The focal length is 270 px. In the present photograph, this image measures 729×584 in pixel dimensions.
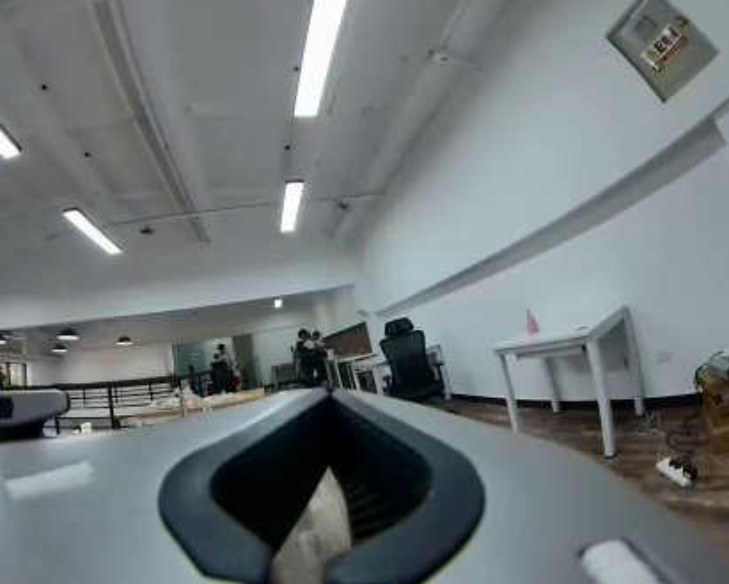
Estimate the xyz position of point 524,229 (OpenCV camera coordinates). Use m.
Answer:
(1.293, -0.467, 1.979)

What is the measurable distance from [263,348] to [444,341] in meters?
4.792

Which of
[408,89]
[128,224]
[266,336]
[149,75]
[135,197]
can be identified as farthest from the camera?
[266,336]

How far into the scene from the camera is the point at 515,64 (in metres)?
1.502

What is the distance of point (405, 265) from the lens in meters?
3.741

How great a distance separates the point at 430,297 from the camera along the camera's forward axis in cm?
348.0

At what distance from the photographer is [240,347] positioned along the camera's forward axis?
6.304 m

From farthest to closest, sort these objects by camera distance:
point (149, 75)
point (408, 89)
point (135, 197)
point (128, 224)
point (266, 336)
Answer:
point (266, 336)
point (128, 224)
point (135, 197)
point (408, 89)
point (149, 75)

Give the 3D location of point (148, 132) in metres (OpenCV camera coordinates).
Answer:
(-2.195, -1.592, 1.905)

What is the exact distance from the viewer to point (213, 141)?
7.924 ft

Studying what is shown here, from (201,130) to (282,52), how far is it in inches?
49.13

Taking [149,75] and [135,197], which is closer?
[149,75]

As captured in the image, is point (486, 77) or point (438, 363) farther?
point (438, 363)

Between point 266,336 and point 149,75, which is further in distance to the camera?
point 266,336

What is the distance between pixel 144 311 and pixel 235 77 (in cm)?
408.6

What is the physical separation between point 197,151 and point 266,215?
1.819 metres

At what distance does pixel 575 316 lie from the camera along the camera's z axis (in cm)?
178.6

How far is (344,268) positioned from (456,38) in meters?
4.133

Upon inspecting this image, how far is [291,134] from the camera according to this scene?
259.6 centimetres

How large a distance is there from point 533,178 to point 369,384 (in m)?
4.862

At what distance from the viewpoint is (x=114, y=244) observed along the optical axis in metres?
2.615

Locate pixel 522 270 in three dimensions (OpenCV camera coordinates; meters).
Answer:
(1.356, -0.156, 2.157)

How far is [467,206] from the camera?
2.463 meters
